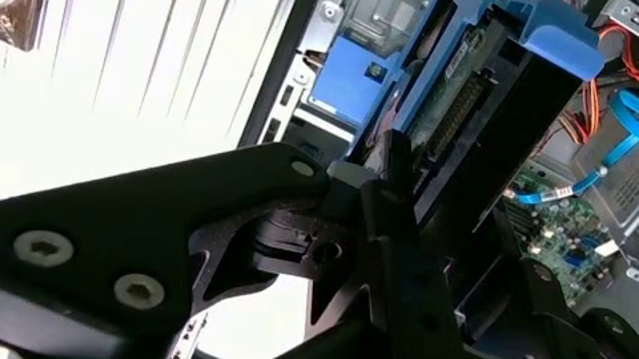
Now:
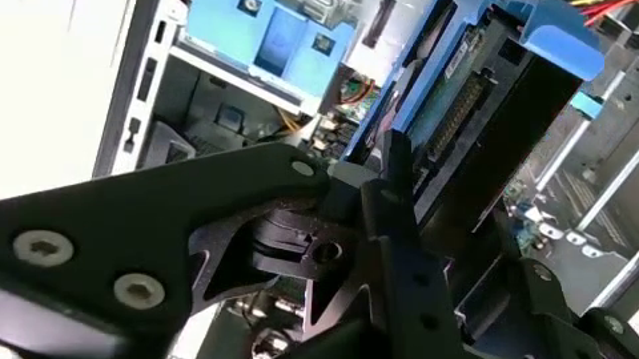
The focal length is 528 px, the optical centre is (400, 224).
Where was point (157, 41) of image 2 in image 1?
[283, 104]
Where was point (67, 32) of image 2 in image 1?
[149, 73]
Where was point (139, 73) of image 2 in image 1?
[262, 132]
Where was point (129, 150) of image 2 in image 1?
hidden
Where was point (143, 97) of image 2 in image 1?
hidden
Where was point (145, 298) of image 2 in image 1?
on the gripper
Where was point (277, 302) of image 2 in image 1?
hidden
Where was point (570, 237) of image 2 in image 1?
out of view
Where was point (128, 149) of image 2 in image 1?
hidden
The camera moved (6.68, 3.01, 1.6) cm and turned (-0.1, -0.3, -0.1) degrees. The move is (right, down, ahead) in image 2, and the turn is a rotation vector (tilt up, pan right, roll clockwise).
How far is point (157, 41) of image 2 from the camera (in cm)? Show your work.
In image 1: (283, 104)
Lens distortion: small
Corrected for the turn = (283, 104) rotated by (0.1, 0.3, 0.1) degrees = (286, 103)
Disparity in x = 286 - 157 = 129 px
Pixels from centre = 286 - 400 = -114 px
Depth = (focal length * move right - pixels from centre * move ahead) / disparity = (528 * 6.68 - (-114) * 1.6) / 129 = (3527.04 - (-182.4)) / 129 = 3709.44 / 129 = 28.8 cm
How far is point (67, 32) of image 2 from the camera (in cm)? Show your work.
In image 1: (149, 73)
Lens distortion: small
Corrected for the turn = (149, 73) rotated by (0.1, 0.3, 0.1) degrees = (153, 72)
Disparity in x = 153 - 67 = 86 px
Pixels from centre = 153 - 400 = -247 px
Depth = (focal length * move right - pixels from centre * move ahead) / disparity = (528 * 6.68 - (-247) * 1.6) / 86 = (3527.04 - (-395.2)) / 86 = 3922.24 / 86 = 45.6 cm
